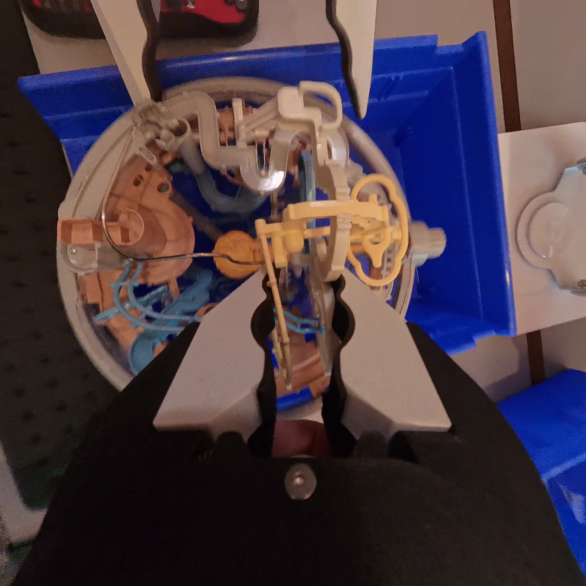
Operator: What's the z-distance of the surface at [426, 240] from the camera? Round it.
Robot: It's roughly 17 centimeters from the lens.
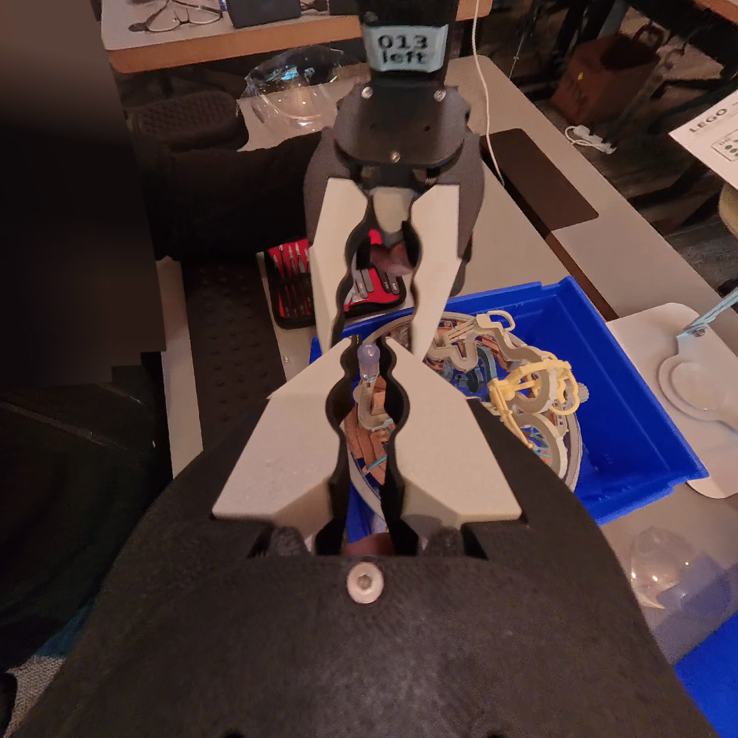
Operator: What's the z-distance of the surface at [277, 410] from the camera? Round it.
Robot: It's roughly 9 centimeters from the lens.
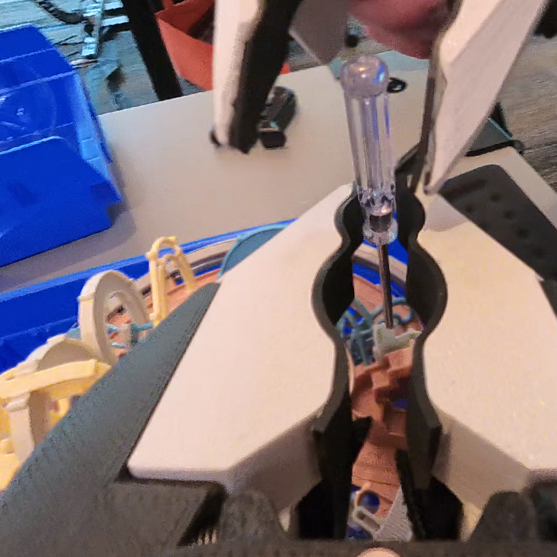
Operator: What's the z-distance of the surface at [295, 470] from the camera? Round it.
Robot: It's roughly 7 centimeters from the lens.
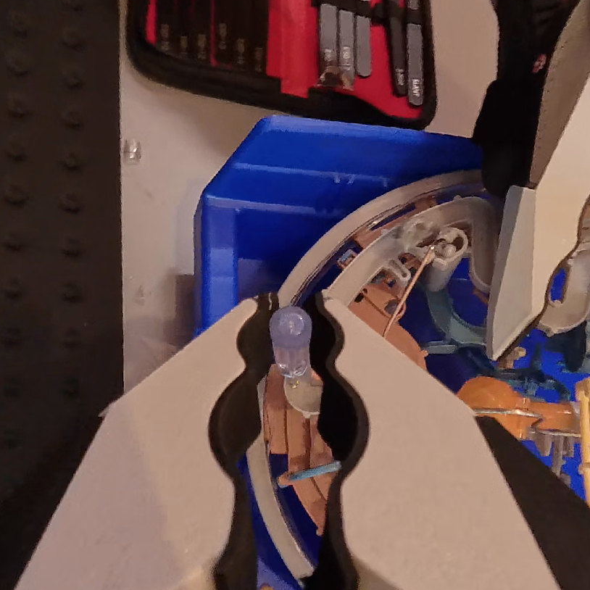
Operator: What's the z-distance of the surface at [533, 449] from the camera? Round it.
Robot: It's roughly 23 centimeters from the lens.
